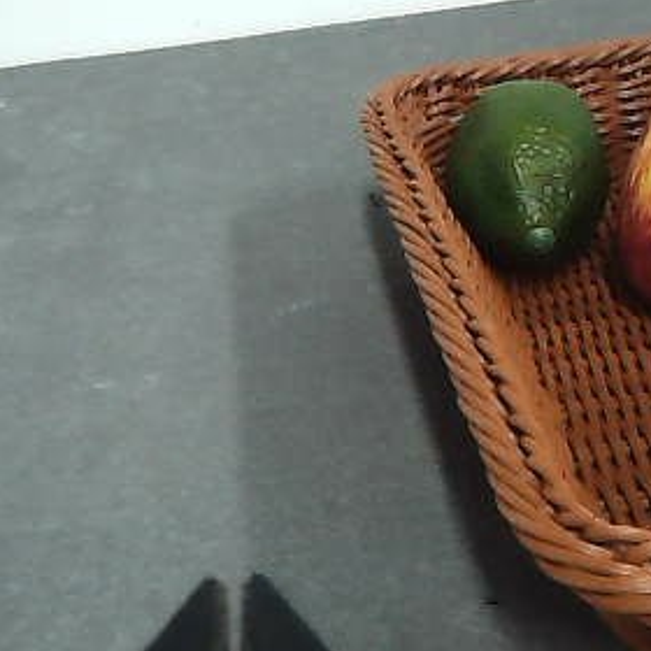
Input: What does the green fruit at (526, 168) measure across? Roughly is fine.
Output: About 2 inches
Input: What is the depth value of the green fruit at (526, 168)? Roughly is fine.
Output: About 14 inches
